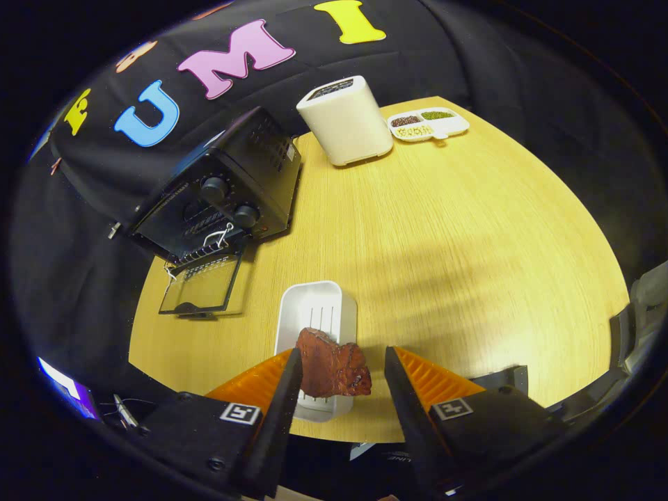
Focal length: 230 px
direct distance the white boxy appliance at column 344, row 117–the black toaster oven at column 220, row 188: 22 centimetres
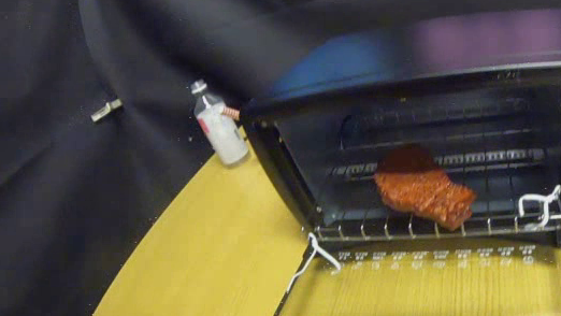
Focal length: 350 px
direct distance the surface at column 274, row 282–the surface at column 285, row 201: 11 centimetres
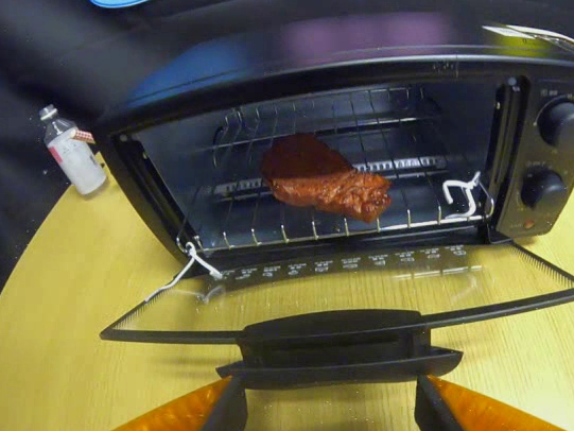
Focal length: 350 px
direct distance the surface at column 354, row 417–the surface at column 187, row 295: 20 centimetres
